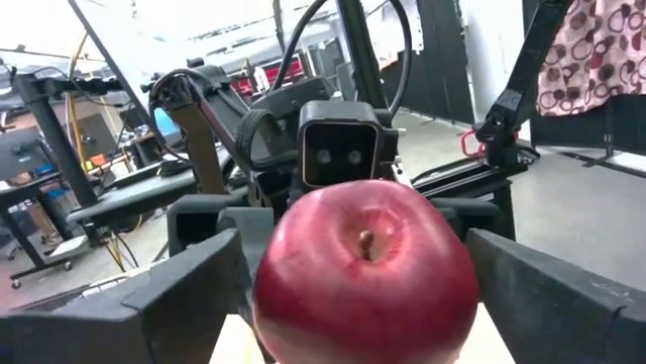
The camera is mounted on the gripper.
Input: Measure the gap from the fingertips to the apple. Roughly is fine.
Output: I estimate 3 cm.
